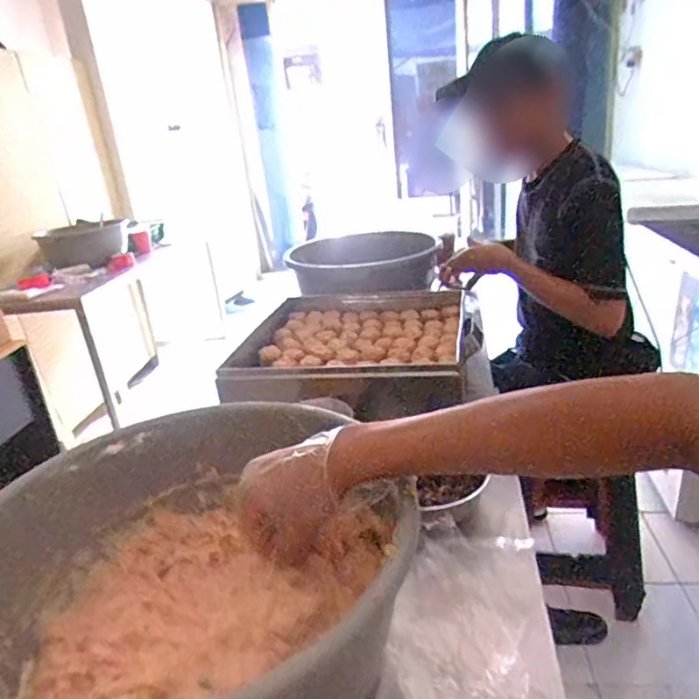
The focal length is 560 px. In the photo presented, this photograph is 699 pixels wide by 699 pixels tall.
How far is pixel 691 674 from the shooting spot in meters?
1.280

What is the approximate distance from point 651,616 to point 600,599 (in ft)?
0.405

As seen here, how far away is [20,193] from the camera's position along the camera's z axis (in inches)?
92.42

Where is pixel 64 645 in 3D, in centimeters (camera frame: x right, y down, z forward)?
(-24.6, 25.5, 48.5)

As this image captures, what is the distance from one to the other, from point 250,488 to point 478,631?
244 millimetres

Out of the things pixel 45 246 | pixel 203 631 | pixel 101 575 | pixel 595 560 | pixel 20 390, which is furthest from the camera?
pixel 45 246

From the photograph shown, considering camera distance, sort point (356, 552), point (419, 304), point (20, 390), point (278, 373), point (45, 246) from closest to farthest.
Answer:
point (356, 552)
point (278, 373)
point (419, 304)
point (20, 390)
point (45, 246)

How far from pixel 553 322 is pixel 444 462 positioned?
924 millimetres

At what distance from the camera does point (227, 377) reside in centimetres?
90.2

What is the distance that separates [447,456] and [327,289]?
902 mm

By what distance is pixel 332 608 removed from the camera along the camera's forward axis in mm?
454

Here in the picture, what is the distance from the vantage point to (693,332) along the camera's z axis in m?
1.741

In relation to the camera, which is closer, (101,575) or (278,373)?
(101,575)

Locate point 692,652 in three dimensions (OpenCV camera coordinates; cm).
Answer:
(81.3, 71.7, 133.1)

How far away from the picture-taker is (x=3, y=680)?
0.451 metres

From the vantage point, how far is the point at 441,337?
1044 mm

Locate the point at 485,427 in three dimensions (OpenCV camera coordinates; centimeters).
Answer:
(11.1, 6.4, 45.6)

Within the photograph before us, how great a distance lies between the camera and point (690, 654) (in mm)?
1323

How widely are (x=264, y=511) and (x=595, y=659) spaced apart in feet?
4.030

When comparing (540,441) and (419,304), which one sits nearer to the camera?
(540,441)

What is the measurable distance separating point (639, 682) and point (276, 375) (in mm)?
1124

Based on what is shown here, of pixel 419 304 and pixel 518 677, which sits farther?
pixel 419 304

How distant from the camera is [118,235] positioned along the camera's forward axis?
94.11 inches
